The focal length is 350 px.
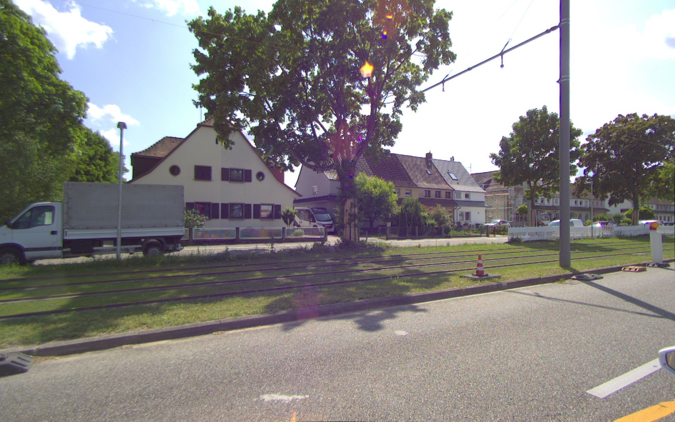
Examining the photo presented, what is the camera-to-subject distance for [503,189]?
2107 inches

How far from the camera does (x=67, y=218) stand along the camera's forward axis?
11.7m

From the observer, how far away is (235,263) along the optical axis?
11.7 metres

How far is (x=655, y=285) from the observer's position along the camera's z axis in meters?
8.02

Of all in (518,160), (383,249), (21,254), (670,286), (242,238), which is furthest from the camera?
(518,160)

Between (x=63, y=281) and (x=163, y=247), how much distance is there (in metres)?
5.56

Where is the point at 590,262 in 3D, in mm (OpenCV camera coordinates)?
(8035, 1514, 11127)

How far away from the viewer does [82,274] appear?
9363 millimetres

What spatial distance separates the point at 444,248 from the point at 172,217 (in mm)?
12403

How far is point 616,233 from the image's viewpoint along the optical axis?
100 feet

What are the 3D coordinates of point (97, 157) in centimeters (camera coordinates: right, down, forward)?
(-2714, -606, 3876)

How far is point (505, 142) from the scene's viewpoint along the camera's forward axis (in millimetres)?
26672

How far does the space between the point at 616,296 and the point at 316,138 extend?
1547cm

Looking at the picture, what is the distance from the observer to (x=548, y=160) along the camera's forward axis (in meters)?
24.5

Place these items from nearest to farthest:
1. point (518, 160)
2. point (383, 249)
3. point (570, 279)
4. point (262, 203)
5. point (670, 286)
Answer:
point (670, 286)
point (570, 279)
point (383, 249)
point (518, 160)
point (262, 203)

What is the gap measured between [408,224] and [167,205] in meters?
22.0

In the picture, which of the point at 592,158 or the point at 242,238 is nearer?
the point at 242,238

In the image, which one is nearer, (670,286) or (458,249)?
(670,286)

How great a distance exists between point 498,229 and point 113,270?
37.6 meters

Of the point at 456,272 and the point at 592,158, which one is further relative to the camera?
the point at 592,158

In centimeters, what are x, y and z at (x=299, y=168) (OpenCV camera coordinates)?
(-512, -548, 4356)

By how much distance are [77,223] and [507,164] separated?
2571 cm

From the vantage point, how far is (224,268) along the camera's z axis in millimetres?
10592
